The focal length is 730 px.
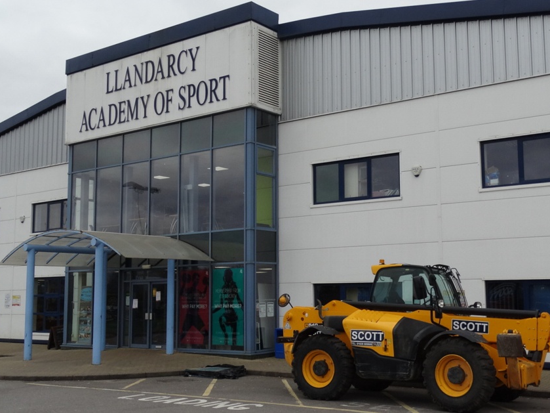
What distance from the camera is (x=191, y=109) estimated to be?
19636 mm

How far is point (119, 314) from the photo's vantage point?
2059cm

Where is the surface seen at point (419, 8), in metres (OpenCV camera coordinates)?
(3.36, -4.60, 16.78)

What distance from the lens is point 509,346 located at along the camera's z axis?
970 centimetres

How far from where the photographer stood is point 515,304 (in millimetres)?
14954

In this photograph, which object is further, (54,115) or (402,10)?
(54,115)

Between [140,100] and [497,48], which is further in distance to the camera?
[140,100]

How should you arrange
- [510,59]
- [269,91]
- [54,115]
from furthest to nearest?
[54,115] > [269,91] > [510,59]

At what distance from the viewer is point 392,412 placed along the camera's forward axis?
10285mm

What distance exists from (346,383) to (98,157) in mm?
13074

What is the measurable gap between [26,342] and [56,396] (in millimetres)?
5857

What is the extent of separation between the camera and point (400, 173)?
1679 centimetres

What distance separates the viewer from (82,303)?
21.5 metres

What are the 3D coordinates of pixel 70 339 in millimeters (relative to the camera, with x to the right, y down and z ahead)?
(-5958, 3887, 21610)

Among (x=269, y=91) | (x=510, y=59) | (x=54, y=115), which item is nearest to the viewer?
(x=510, y=59)

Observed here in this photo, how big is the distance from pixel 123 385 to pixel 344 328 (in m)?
4.84

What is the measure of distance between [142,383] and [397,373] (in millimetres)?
5647

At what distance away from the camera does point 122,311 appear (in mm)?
20585

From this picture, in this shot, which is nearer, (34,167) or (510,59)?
(510,59)

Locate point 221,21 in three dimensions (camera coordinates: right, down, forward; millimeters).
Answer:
(-1397, -4814, 19101)

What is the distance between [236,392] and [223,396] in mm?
577

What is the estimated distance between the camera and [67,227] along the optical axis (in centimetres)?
2216

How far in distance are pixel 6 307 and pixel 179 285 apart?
356 inches
